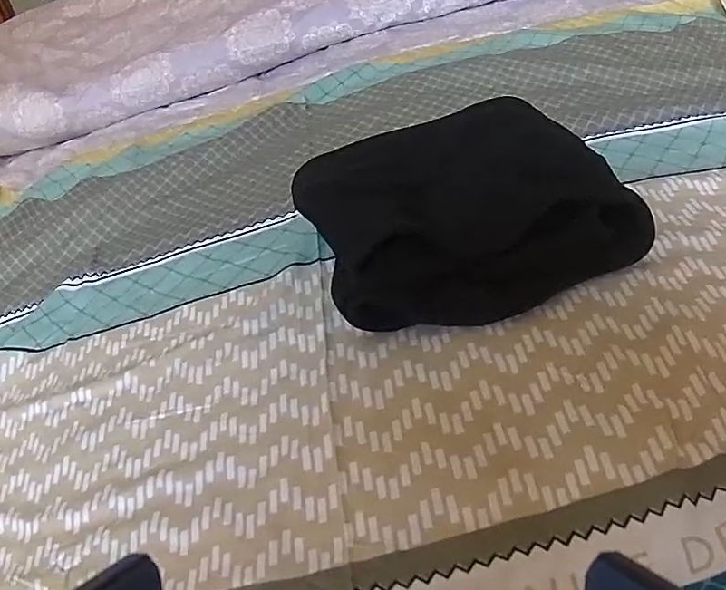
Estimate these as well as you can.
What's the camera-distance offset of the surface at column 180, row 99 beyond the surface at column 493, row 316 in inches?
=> 22 inches
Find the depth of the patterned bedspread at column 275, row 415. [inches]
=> 15 inches
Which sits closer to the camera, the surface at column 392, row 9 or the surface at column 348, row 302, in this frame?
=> The surface at column 348, row 302
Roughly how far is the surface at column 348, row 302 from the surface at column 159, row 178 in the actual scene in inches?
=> 15 inches
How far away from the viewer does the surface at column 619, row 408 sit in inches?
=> 13 inches
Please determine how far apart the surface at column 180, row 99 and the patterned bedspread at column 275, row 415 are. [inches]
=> 28 inches
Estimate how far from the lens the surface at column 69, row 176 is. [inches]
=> 31 inches
